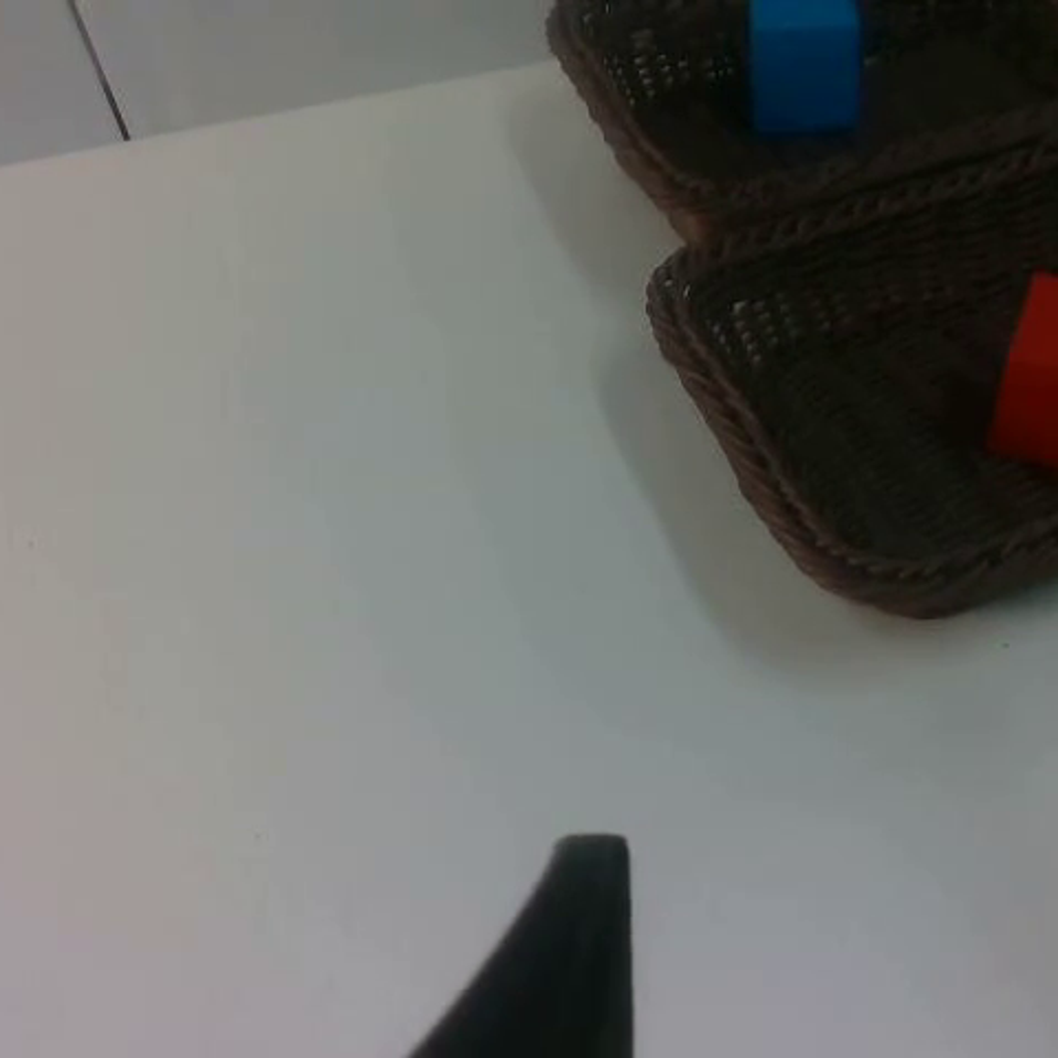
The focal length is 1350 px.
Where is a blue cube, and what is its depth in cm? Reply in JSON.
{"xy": [805, 42], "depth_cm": 62.3}
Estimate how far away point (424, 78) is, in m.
0.734
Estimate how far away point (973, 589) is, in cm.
42.9
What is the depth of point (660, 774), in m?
0.454
